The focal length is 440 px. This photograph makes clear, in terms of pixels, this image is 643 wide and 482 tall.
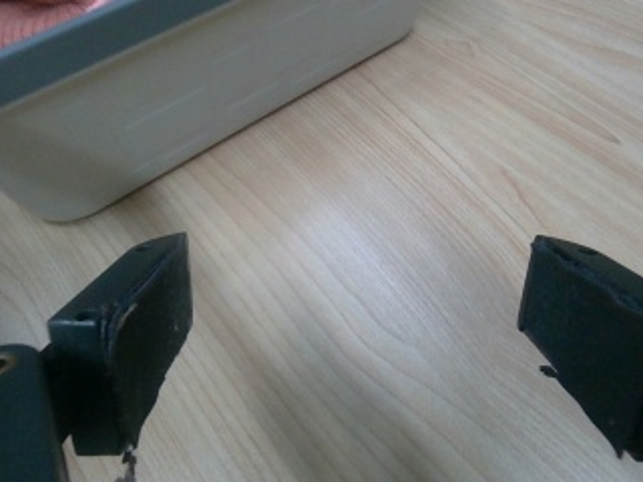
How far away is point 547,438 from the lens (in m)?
0.15

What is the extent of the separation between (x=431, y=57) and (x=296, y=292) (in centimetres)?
16.8

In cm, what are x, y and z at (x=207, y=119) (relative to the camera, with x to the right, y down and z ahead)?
(-5.4, -5.8, 20.7)

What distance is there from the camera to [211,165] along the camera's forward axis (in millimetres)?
221

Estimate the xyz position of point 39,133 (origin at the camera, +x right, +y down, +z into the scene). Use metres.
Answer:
(-0.103, -0.039, 0.157)

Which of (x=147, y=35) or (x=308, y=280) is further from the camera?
(x=308, y=280)

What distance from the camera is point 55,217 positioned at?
198 millimetres

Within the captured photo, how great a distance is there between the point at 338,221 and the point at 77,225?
12.4cm

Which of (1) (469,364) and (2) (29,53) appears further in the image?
(1) (469,364)

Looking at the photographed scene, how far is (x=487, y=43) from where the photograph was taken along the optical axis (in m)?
0.26

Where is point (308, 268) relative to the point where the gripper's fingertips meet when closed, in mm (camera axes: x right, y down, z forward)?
(-12, 5, 77)

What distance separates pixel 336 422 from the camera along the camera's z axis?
15.7cm

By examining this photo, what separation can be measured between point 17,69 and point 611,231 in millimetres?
237

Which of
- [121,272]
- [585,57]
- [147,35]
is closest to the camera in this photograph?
[121,272]

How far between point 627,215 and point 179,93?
205 millimetres

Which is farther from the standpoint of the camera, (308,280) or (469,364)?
(308,280)

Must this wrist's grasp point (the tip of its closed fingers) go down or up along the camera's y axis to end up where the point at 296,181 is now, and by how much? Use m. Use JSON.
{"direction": "up", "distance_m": 0.035}

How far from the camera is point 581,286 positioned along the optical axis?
0.259 ft

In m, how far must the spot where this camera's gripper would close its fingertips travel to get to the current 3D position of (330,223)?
0.09

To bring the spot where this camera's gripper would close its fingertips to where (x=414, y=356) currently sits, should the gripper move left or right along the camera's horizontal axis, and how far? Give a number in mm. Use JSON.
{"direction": "right", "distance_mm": 29}

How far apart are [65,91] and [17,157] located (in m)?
0.03

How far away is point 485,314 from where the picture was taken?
176 millimetres

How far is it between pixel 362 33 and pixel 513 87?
0.09m

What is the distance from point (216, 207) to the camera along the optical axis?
208mm

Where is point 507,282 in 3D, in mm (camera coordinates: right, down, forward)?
(77, 17, 183)

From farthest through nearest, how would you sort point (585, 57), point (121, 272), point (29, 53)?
point (585, 57) → point (29, 53) → point (121, 272)

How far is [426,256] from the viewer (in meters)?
0.19
